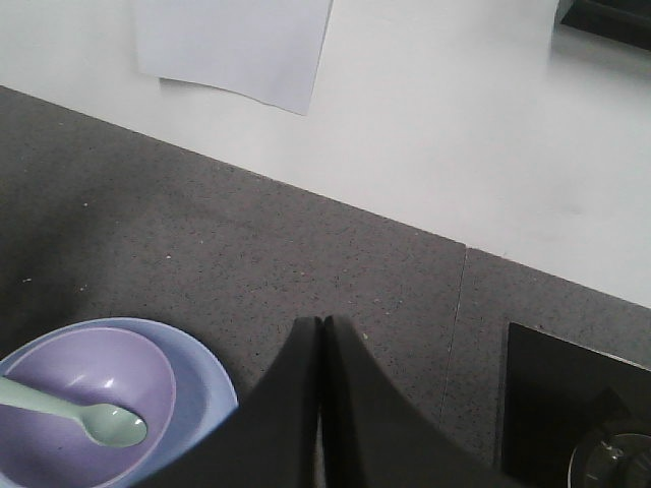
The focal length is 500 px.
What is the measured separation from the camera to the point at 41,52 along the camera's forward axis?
0.665 m

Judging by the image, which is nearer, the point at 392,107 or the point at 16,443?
the point at 16,443

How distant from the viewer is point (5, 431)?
37.8cm

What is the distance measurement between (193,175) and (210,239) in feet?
0.380

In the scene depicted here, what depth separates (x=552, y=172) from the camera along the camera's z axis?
21.60 inches

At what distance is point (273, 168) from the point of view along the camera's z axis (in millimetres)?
671

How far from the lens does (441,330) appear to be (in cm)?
55.2

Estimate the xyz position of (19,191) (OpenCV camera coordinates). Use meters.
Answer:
(-0.359, -0.043, 0.592)

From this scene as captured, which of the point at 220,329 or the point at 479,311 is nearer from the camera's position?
the point at 220,329

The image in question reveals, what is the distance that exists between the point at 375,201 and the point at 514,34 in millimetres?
259

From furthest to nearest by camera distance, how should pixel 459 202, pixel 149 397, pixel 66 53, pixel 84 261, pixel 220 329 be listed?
pixel 66 53
pixel 459 202
pixel 84 261
pixel 220 329
pixel 149 397

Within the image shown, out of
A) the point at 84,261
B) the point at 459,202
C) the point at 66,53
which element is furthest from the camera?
the point at 66,53

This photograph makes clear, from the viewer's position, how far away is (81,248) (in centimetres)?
55.0

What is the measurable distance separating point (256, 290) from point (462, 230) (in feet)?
0.891

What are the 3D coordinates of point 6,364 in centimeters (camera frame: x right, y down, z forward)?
(-26.4, 11.2, 41.8)

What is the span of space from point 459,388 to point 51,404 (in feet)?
1.187

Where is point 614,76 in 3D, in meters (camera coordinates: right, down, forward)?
(0.264, -0.140, 0.469)

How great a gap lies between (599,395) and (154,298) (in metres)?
0.442

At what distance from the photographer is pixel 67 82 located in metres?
0.685

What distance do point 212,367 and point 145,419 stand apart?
0.215ft

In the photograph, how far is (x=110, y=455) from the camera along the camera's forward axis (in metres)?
0.399

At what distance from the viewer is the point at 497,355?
0.540m
